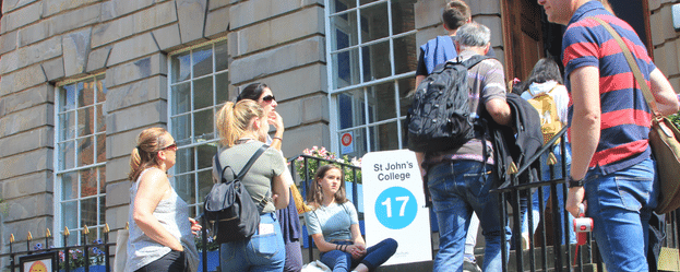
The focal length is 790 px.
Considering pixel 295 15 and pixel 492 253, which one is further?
pixel 295 15

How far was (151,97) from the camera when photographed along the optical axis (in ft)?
43.6

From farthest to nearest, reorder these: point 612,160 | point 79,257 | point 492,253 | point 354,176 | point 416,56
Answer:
point 79,257 > point 416,56 > point 354,176 > point 492,253 > point 612,160

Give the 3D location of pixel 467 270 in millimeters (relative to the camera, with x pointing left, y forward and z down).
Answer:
(-947, 5867, 995)

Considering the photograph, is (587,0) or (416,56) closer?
(587,0)

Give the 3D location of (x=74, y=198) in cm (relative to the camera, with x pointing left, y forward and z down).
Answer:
(479, 1449, 112)

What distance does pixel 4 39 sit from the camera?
1568 centimetres

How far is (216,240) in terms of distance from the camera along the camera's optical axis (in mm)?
4592

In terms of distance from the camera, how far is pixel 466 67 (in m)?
4.74

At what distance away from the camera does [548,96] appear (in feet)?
21.1

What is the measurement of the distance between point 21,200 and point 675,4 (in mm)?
11762

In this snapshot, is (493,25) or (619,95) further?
(493,25)

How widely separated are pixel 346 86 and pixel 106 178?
5.00m

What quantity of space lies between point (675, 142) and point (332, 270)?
150 inches

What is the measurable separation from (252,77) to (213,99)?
1.32m

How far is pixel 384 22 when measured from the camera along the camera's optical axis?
10.9 metres

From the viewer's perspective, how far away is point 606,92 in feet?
11.3

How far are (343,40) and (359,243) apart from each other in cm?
479

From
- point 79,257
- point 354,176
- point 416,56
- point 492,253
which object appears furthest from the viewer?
point 79,257

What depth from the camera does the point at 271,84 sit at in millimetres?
11580

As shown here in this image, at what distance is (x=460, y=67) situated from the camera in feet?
15.4

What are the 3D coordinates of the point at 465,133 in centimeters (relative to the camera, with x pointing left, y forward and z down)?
(-72, 451, -1)

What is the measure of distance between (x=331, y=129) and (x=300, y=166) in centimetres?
133
